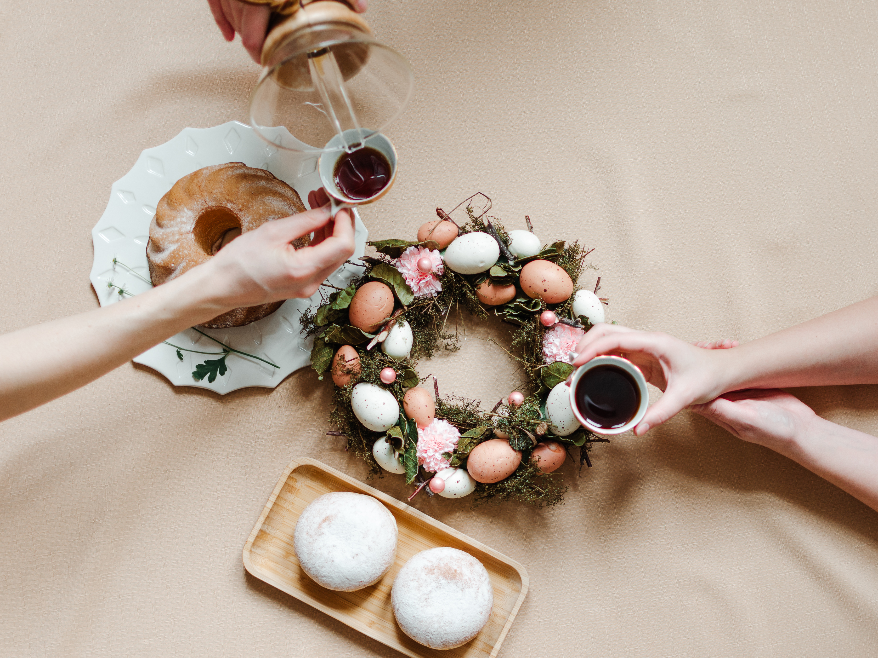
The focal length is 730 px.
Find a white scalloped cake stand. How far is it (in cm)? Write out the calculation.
Pixel: (133, 245)
Endpoints: (173, 139), (249, 384)
Apparent span = sqrt((249 - 173)^2 + (384 - 139)^2) = 257 px
True span: about 24.5 cm
Distance = focal length * true span / apparent span = 730 * 24.5 / 257 = 69.6 cm
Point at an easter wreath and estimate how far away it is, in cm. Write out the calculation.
Pixel: (417, 330)
Endpoints: (438, 209), (477, 501)
Apparent span = sqrt((477 - 438)^2 + (501 - 209)^2) = 295 px
True span: about 26.1 cm
Distance = focal length * true span / apparent span = 730 * 26.1 / 295 = 64.6 cm
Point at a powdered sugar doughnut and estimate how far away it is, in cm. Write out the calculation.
Pixel: (442, 598)
Endpoints: (402, 630), (483, 566)
Apparent span = sqrt((483 - 402)^2 + (630 - 566)^2) = 103 px
True span: about 9.0 cm
Distance = focal length * true span / apparent span = 730 * 9.0 / 103 = 63.8 cm
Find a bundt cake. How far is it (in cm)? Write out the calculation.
Pixel: (217, 224)
Endpoints: (154, 283), (270, 173)
Apparent span = sqrt((270 - 154)^2 + (283 - 173)^2) = 160 px
True span: about 14.5 cm
Distance = focal length * true span / apparent span = 730 * 14.5 / 160 = 66.2 cm
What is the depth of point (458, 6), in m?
0.726
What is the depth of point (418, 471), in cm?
65.1
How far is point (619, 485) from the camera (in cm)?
69.5
